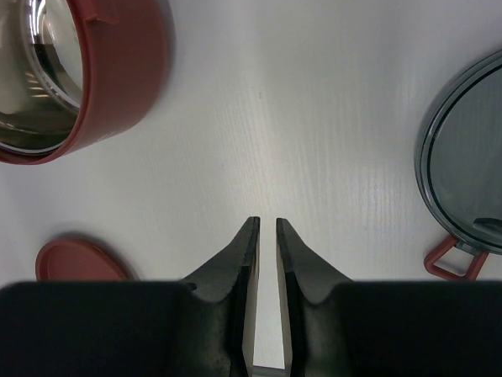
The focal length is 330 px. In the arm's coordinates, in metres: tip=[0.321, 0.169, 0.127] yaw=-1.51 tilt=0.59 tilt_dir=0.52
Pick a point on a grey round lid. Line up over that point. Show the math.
Grey round lid: at (475, 161)
Where the gripper would land: (311, 156)
Gap right in the picture ≈ 0.112 m
Gap up in the picture ≈ 0.007 m
Picture right, in the arm's axes = (cos(yaw), sin(yaw)) = (cos(-1.51), sin(-1.51)) = (0.061, -0.998)
Picture up, in the arm's axes = (-sin(yaw), cos(yaw)) = (0.998, 0.061)
Move = gap right * picture right + gap up * picture up = 0.112 * (0.061, -0.998) + 0.007 * (0.998, 0.061) = (0.014, -0.111) m
New position = tip + move = (0.321, 0.169) + (0.014, -0.111) = (0.335, 0.058) m
Distance to move = sqrt(0.014^2 + (-0.111)^2) = 0.112 m
Lined up already (within 0.02 m)? 0.112 >= 0.02, so no
